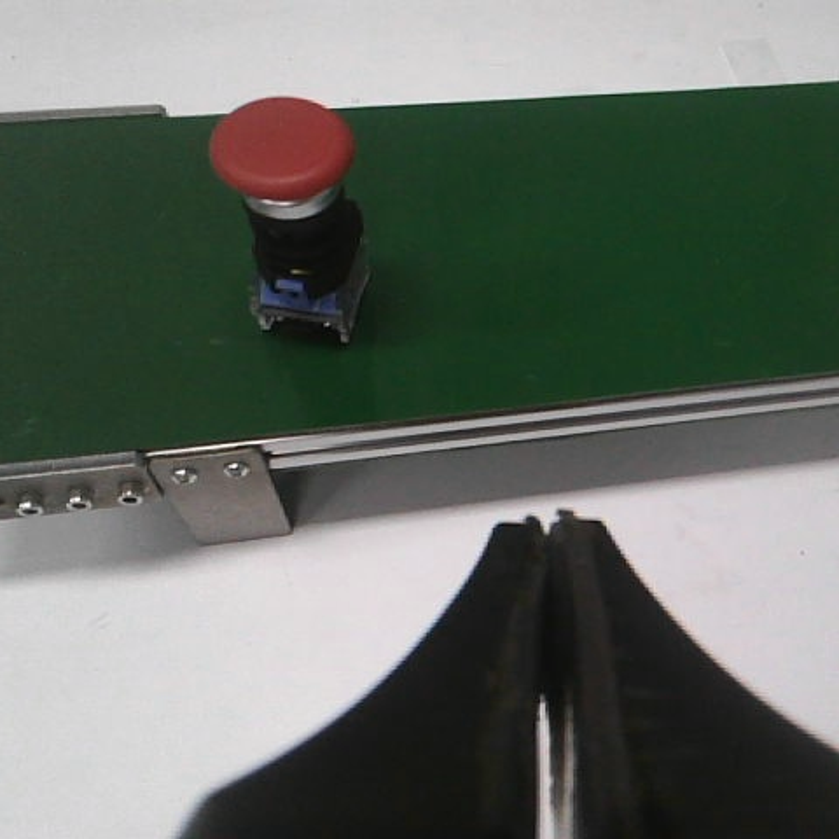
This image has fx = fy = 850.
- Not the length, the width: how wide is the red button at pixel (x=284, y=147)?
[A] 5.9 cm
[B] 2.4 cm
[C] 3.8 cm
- C
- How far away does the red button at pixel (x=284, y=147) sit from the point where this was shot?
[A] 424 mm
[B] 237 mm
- B
